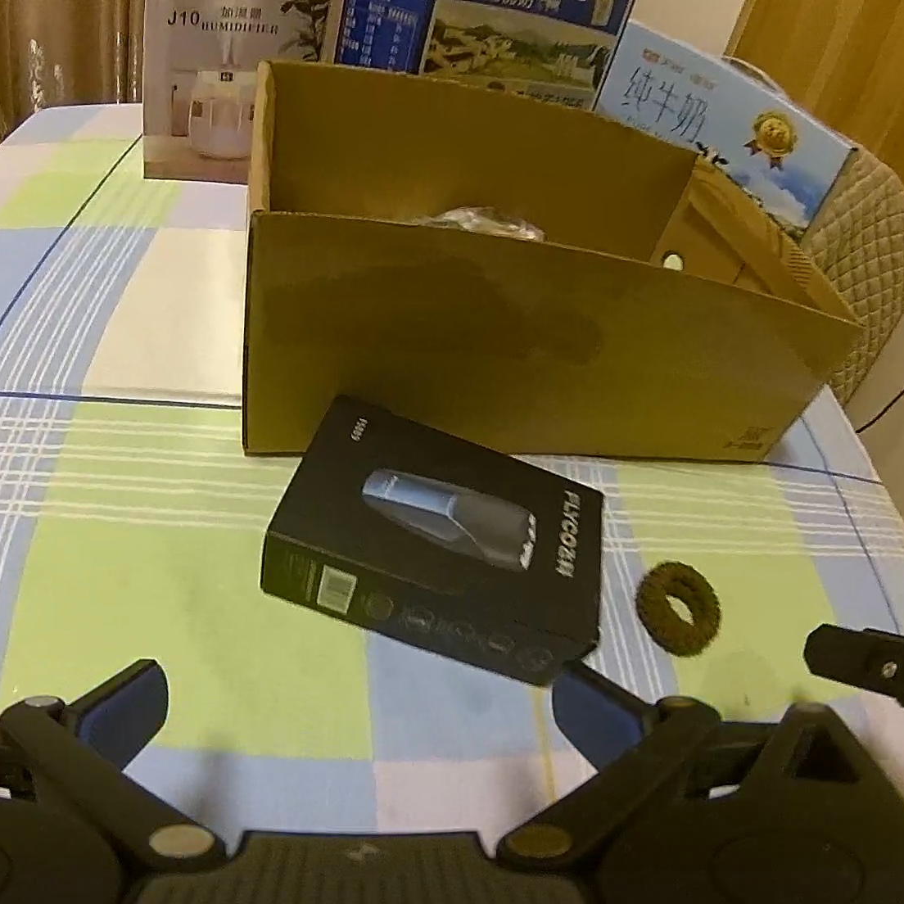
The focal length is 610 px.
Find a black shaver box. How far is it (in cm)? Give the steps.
Position in the image: (435, 541)
Edge pixels: (287, 487), (598, 599)
Apparent span = √((598 − 287)² + (599 − 487)²) = 331 px
Actual span ≈ 12.6 cm
Depth = focal length × actual span / apparent span = 610 × 12.6 / 331 = 23.2 cm
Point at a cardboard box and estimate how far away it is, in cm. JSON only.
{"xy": [567, 345], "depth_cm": 24.5}
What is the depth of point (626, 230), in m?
0.420
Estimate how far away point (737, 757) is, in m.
0.079
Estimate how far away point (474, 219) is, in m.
0.373
